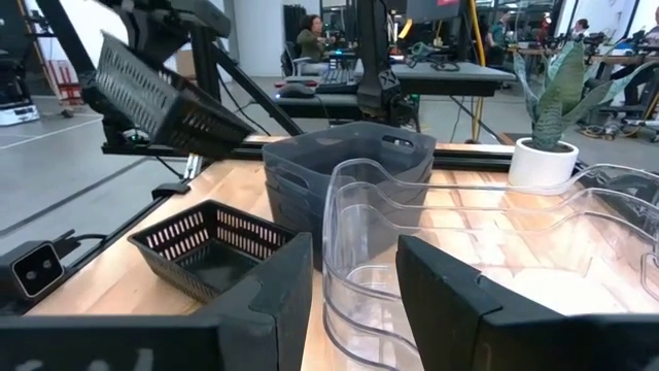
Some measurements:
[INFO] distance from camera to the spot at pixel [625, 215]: 48.4 centimeters.
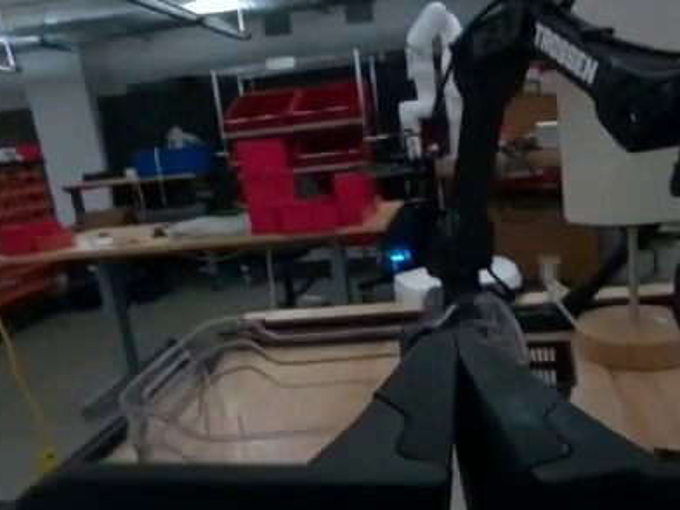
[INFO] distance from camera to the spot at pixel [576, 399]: 58.4 centimeters.
